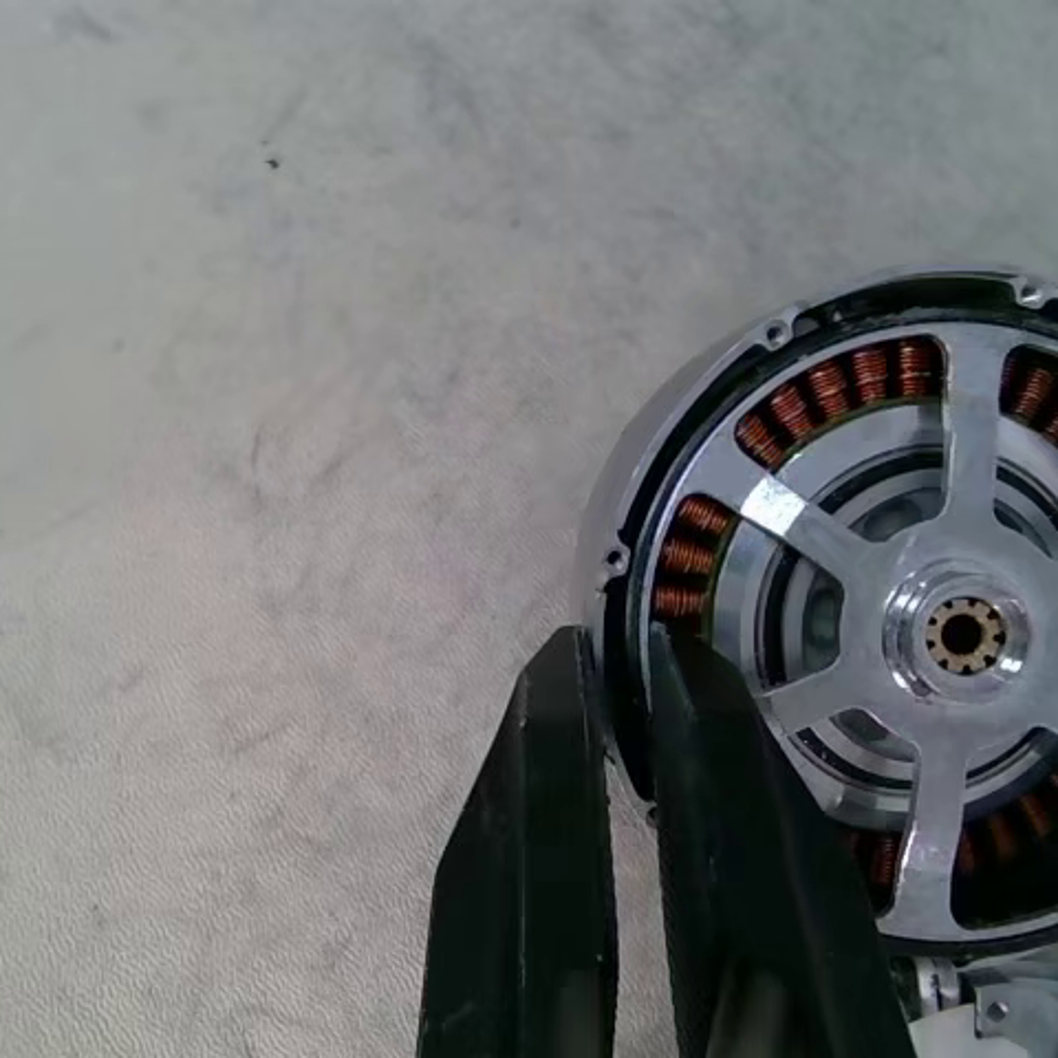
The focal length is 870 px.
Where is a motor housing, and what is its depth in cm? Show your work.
Position in the image: (931, 640)
Edges: (907, 274), (907, 946)
Size in the image = 946 - 274 = 672 px
Real size ≈ 7.3 cm
Distance = focal length × real size / size in the image = 870 × 7.3 / 672 = 9.5 cm
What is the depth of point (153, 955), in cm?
11.3
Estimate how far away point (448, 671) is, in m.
0.123
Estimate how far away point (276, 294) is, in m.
0.133
